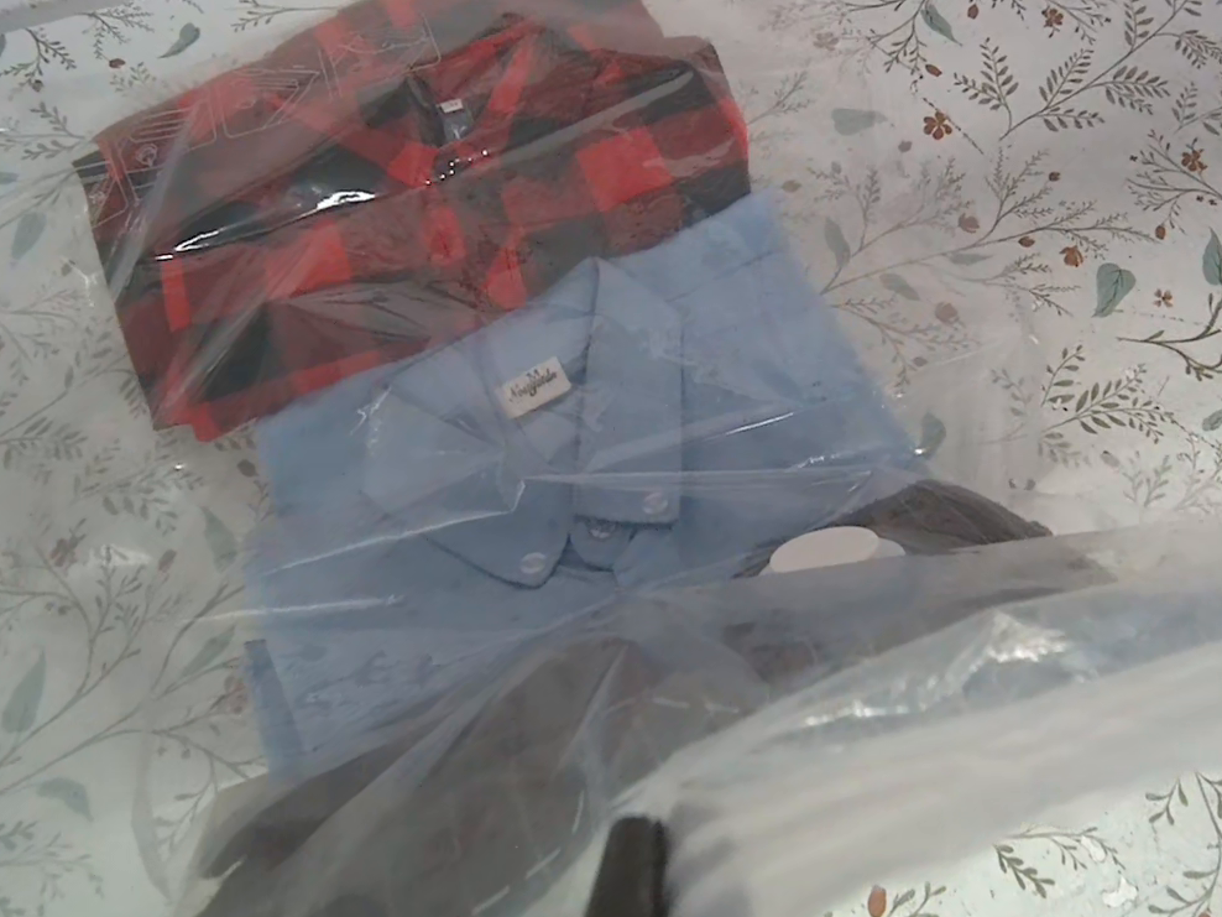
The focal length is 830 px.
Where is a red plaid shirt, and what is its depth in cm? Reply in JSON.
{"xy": [484, 130], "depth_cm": 43.9}
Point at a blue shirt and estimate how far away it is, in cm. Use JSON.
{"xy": [657, 423], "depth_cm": 39.6}
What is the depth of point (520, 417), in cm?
39.2
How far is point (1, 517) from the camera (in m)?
0.386
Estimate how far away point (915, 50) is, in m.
0.476
